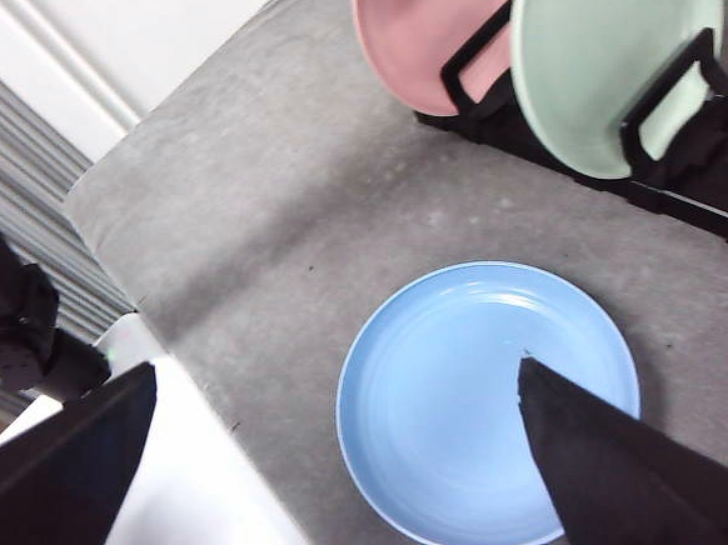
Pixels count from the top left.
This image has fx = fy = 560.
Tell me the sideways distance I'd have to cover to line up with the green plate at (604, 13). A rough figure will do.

right: 7 in

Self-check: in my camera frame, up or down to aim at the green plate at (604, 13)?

up

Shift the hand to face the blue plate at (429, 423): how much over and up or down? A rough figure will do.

right: 2 in, then down: 7 in

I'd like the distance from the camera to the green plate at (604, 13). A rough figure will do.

~16 in

